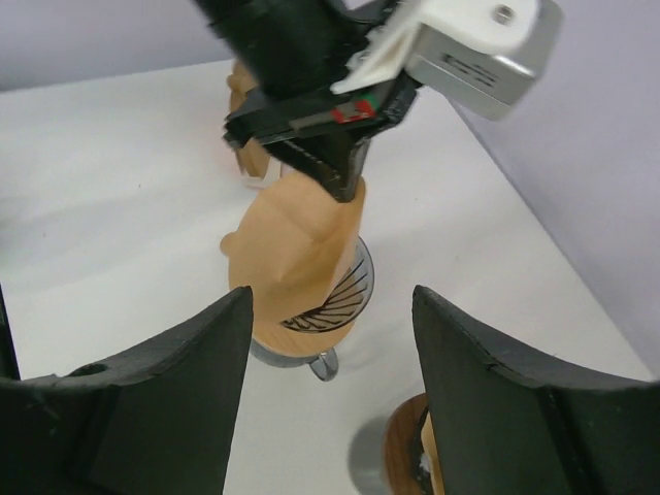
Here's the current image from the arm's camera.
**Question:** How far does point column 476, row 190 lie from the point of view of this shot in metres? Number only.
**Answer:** 0.643

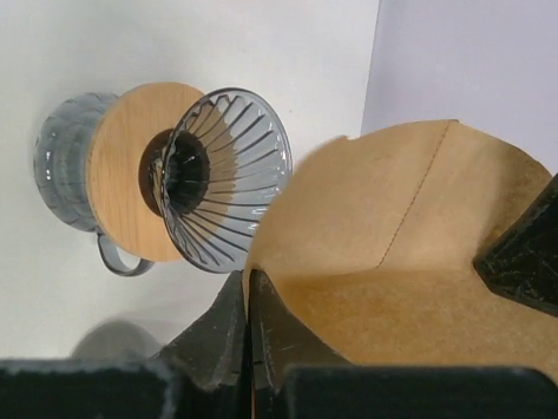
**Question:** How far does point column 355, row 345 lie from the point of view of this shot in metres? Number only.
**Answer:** 0.140

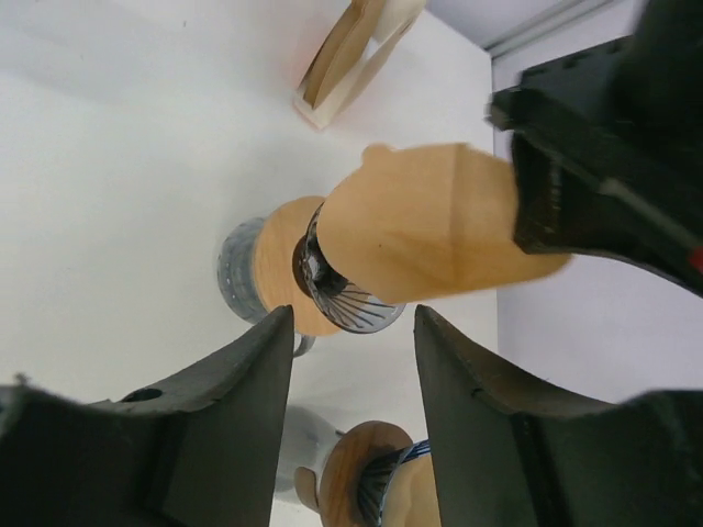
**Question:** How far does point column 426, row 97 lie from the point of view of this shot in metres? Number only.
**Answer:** 0.648

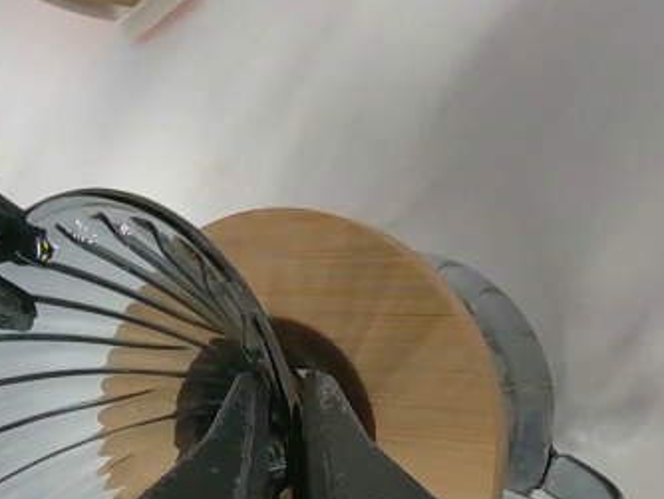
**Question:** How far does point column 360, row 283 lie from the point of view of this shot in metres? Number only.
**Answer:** 0.194

